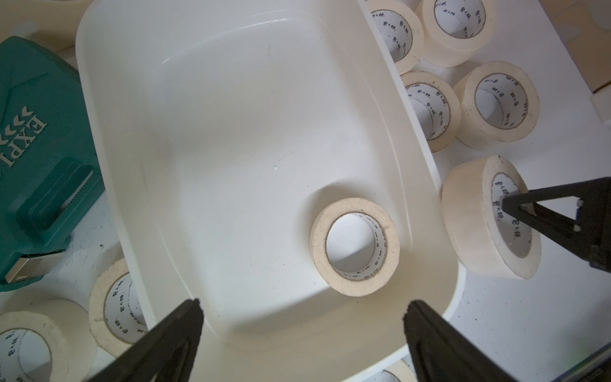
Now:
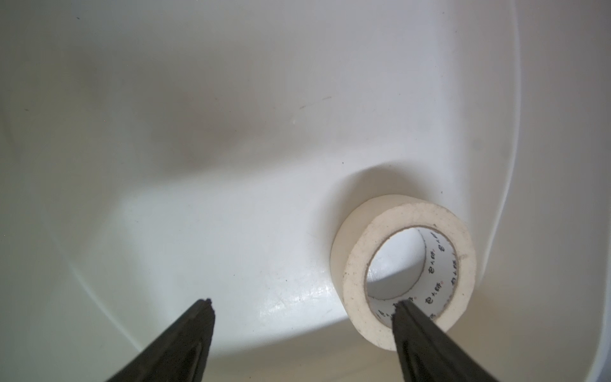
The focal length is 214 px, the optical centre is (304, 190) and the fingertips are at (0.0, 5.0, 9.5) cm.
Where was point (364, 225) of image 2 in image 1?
[319, 216]
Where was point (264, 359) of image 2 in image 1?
[276, 324]
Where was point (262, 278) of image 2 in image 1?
[267, 264]
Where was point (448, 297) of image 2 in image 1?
[384, 256]
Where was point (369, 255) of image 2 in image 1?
[325, 233]
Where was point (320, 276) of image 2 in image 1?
[305, 258]
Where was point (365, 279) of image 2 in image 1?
[326, 250]
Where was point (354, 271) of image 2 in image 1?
[317, 244]
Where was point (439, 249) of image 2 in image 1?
[376, 228]
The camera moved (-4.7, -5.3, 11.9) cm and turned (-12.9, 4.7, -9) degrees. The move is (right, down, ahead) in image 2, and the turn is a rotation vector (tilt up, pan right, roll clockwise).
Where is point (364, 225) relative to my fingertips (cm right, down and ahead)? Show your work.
Match in image 1: (319, 216)
Lens distortion: small
Corrected for the turn = (319, 216) rotated by (12.9, -4.7, 9) degrees = (301, 168)
Disparity in x = 301 - 364 = -63 px
Pixels from centre = 301 - 304 = -3 px
Depth = (focal length × move right - pixels from centre × move ahead) / disparity = (214 × (-4.7) - (-3) × 11.9) / (-63) = (-1005.8 - (-35.7)) / (-63) = -970.1 / (-63) = 15.4 cm
Right of the camera = (x - centre x) × depth / focal length = (364 - 304) × 15.4 / 214 = 4.3 cm
Down from the camera = (y - centre y) × depth / focal length = (225 - 190) × 15.4 / 214 = 2.5 cm
Offset = (right, down, depth) - fingertips = (4.3, 2.5, 15.4) - (0.0, 5.0, 9.5) = (4.3, -2.5, 5.9) cm
If I closed now, would that point be between the fingertips? no
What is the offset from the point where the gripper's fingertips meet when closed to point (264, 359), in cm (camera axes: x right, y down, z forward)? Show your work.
Match in image 1: (276, 324)
Lens distortion: small
Corrected for the turn = (276, 324) rotated by (12.9, -4.7, 9) degrees = (246, 260)
Disparity in y = 260 - 359 = -99 px
Pixels from centre = 260 - 190 = 70 px
Depth = (focal length × move down - pixels from centre × move ahead) / disparity = (214 × (-5.3) - 70 × 11.9) / (-99) = (-1134.2 - 833) / (-99) = -1967.2 / (-99) = 19.9 cm
Right of the camera ≈ -3.7 cm
Down from the camera ≈ 14.8 cm
Offset = (right, down, depth) - fingertips = (-3.7, 14.8, 19.9) - (0.0, 5.0, 9.5) = (-3.7, 9.8, 10.4) cm
If I closed now, would that point be between the fingertips? no
